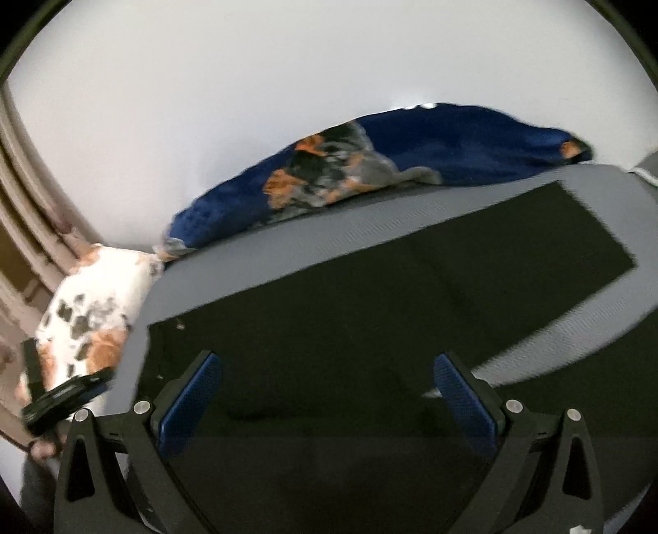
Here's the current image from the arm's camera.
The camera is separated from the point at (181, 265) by 0.543 m.
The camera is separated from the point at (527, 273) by 0.213 m.
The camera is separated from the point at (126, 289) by 0.498 m.
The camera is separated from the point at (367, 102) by 0.357 m.
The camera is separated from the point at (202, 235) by 0.493 m.
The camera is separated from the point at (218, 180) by 0.512 m.
